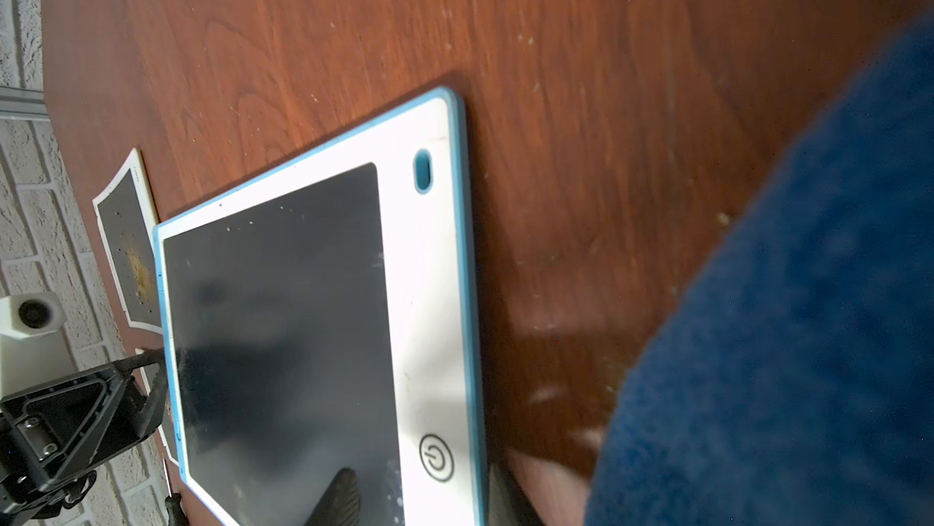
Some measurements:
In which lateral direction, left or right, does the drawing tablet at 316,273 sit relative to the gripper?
Left
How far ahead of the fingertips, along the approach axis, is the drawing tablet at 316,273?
About 6.1 cm
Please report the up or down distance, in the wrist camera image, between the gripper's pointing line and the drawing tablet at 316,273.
Up by 3.4 cm
